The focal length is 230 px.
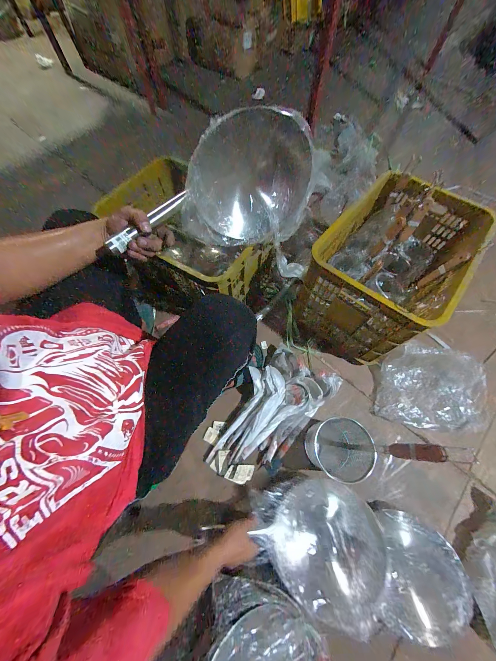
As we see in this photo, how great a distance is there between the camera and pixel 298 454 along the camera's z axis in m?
0.706

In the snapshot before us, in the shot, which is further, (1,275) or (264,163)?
(264,163)

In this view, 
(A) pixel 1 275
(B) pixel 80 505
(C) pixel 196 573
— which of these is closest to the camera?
(B) pixel 80 505

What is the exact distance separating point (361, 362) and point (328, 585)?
0.600m

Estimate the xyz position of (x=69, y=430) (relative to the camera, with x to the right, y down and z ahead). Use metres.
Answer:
(-0.192, 0.108, 0.245)

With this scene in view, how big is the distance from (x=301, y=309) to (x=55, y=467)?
2.507 feet

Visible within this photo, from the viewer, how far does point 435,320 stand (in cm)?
52.5

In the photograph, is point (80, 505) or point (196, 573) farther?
point (196, 573)

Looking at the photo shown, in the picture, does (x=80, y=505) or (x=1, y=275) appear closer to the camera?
(x=80, y=505)

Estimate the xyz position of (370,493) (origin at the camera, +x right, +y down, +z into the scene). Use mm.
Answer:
(365, 486, 681)

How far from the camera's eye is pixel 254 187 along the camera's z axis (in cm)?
51.1

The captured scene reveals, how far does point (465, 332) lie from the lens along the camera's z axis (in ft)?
2.904

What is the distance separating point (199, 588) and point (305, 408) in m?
0.457

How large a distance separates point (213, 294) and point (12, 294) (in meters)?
0.372

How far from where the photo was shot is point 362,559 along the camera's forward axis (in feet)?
1.819

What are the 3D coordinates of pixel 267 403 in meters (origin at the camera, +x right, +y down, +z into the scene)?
(0.061, 0.226, 0.705)

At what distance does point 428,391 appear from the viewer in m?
0.773

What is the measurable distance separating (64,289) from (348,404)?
85.2 cm

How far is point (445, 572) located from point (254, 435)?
20.26 inches

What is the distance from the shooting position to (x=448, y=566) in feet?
1.698

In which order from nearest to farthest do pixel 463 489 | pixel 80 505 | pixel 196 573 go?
pixel 80 505 → pixel 196 573 → pixel 463 489

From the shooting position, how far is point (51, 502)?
0.643 feet

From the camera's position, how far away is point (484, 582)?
549 millimetres
